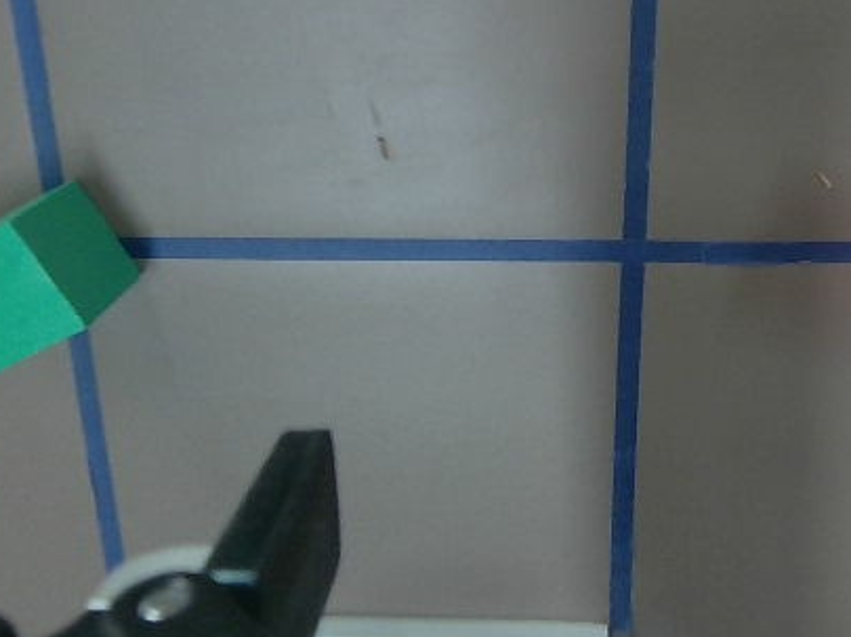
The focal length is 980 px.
How far past the fingertips, in the pointing direction, is the green cube? Report lengths in inches. Leave out the unit.
=> 7.6
Q: lateral offset of the green cube from the end effector's fingertips. Report lengths in inches.
=> left: 8.2
